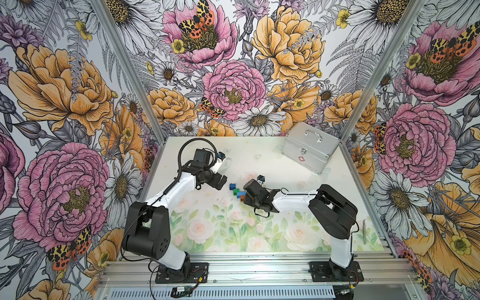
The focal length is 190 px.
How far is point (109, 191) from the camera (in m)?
0.792
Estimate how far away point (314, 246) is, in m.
0.830
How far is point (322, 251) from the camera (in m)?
0.812
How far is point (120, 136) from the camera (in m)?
0.862
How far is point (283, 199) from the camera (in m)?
0.652
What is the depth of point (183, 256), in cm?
65.2
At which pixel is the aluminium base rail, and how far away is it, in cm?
(224, 268), 116.0 cm
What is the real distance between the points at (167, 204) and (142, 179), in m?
0.673
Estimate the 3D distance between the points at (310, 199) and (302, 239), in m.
0.401
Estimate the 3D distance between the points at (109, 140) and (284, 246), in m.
0.867
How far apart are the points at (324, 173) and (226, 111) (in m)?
0.664
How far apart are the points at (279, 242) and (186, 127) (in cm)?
85.6
